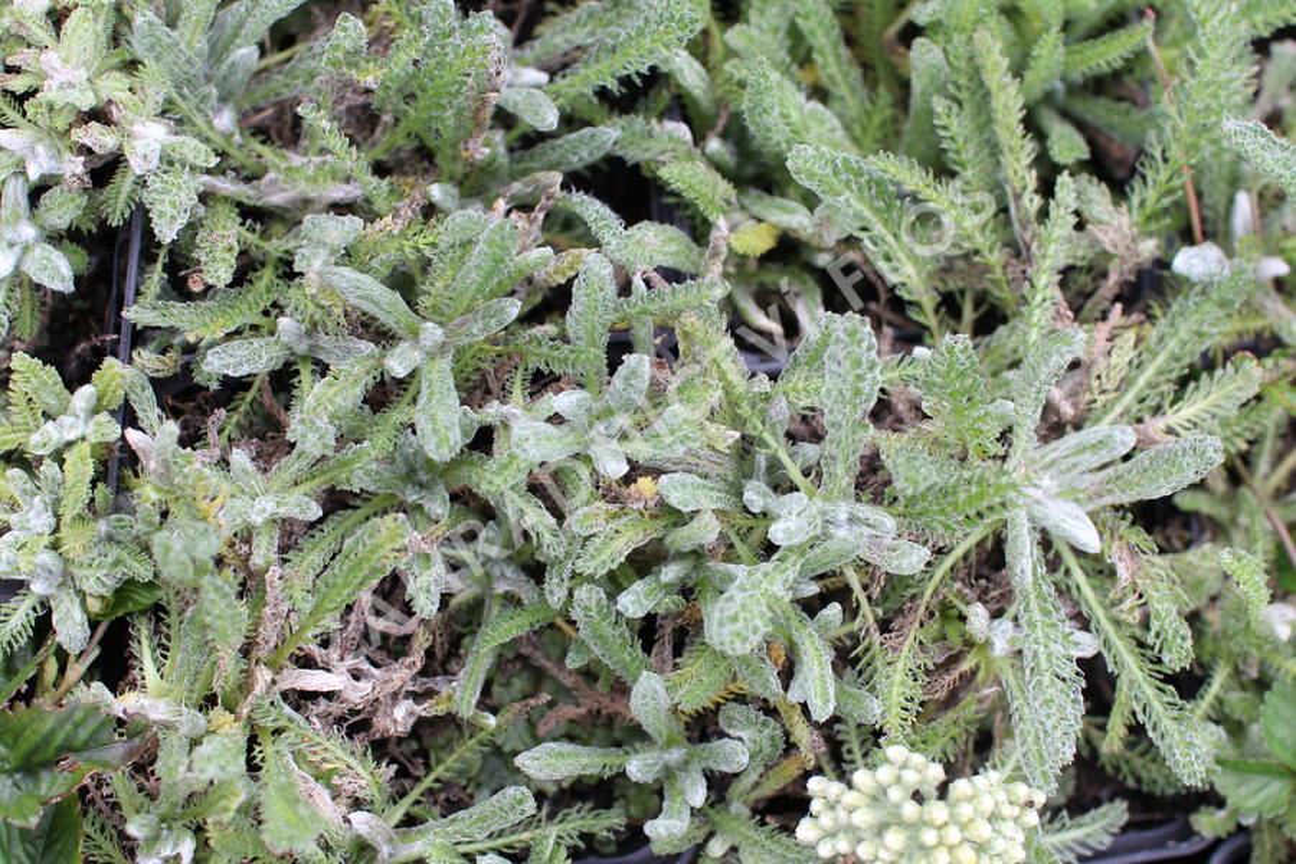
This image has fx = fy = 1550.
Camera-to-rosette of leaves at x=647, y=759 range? 309 mm
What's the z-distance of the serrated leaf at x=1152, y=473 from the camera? 310 mm
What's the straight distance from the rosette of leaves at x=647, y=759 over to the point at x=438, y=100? 141 mm
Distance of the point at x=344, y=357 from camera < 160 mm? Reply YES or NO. NO
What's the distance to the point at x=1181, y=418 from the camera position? 333 mm
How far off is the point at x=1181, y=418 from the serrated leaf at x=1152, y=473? 29 mm
